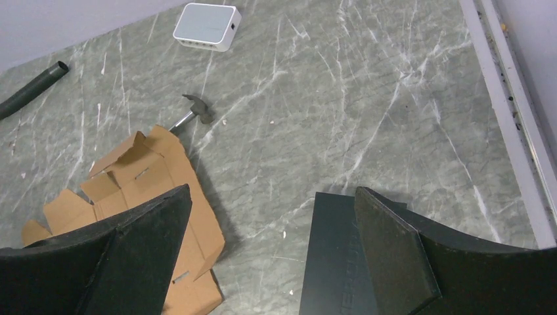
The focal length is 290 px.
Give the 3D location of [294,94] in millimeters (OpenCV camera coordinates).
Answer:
(15, -88, 403)

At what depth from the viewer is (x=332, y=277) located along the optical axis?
0.306 meters

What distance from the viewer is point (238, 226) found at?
381 mm

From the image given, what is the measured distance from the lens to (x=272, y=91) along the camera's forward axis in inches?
16.36

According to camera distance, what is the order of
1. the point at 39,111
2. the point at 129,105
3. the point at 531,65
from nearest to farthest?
the point at 531,65 < the point at 129,105 < the point at 39,111

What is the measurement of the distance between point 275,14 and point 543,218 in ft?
1.411

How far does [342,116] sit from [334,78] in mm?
58

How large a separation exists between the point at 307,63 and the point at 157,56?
0.284m

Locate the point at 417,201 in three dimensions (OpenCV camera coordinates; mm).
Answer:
(151, 51, 321)

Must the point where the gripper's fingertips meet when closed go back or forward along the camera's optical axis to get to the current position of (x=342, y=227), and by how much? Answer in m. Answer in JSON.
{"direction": "forward", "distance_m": 0.165}

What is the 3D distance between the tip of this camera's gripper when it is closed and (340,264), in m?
0.197

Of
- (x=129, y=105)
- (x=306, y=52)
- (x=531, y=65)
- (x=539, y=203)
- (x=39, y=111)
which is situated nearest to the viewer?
(x=539, y=203)

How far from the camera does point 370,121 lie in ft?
1.182

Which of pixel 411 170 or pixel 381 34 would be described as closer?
pixel 411 170

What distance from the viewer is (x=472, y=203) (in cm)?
30.4

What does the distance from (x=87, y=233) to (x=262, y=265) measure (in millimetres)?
299

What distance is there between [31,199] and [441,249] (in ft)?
2.239

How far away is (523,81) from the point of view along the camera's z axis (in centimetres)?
32.4

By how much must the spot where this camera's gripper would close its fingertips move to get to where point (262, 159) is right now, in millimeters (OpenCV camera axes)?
(-24, -14, 245)

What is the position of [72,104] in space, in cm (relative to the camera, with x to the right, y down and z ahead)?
(-41.2, -10.1, 55.0)

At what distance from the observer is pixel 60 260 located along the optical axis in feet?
0.204

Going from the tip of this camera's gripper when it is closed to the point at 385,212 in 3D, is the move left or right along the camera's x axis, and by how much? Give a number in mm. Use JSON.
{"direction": "right", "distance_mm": 43}

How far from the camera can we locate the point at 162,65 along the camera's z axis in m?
0.500

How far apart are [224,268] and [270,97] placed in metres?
0.243

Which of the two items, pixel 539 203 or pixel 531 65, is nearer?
pixel 539 203

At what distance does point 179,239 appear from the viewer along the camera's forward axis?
0.132 meters
